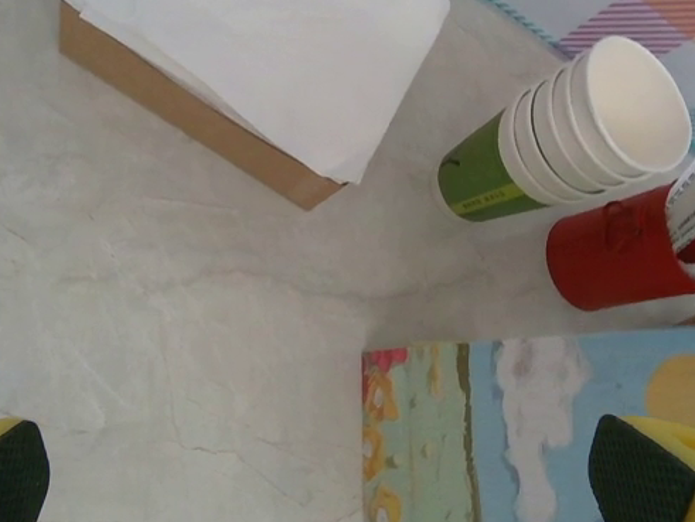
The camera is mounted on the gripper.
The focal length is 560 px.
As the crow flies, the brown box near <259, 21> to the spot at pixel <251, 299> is 186 mm.
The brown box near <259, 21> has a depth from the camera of 356 mm.
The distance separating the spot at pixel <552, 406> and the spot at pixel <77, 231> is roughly 284 mm.
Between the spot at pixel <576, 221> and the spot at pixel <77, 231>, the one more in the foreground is the spot at pixel <77, 231>.
